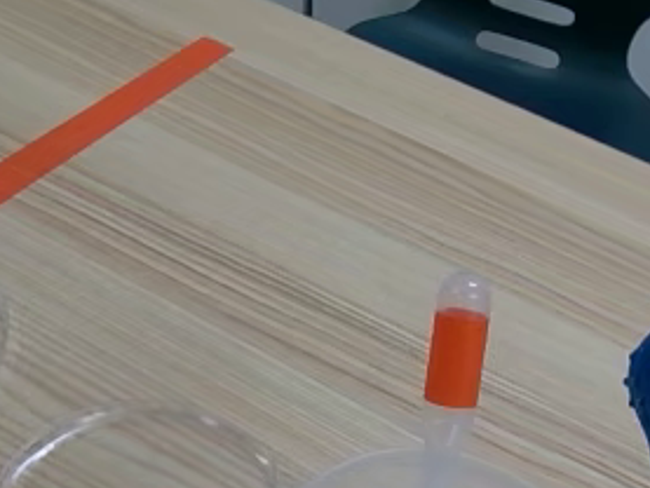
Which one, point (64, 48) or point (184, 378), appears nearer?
point (184, 378)

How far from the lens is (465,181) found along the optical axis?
466 millimetres

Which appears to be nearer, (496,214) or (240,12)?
(496,214)

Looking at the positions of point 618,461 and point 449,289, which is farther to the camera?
point 618,461

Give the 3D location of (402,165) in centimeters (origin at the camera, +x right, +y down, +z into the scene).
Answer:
(3.9, -3.9, 46.7)

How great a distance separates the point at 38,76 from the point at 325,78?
0.15 meters

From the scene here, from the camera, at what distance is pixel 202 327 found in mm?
361

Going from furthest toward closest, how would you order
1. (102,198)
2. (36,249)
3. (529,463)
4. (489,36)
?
(489,36) → (102,198) → (36,249) → (529,463)

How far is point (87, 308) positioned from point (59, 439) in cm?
6.4

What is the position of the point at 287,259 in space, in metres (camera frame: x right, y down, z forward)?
(-0.016, 0.007, 0.399)

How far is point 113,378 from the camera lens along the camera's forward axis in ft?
1.10

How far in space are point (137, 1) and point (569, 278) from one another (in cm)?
29.3

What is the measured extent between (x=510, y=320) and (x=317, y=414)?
0.342ft

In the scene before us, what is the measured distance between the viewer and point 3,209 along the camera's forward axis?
0.39 meters

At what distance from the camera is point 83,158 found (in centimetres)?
42.7

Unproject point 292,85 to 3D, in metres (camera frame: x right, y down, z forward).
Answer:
(-0.017, -0.084, 0.504)

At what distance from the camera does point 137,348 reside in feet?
1.14

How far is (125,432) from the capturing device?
31.7cm

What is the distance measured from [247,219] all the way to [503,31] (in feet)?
2.67

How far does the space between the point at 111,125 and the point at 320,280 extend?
5.30 inches

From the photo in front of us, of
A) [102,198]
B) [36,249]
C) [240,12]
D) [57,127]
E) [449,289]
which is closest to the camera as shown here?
[449,289]

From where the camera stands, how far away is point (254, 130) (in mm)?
467

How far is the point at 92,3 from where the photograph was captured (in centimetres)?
53.1
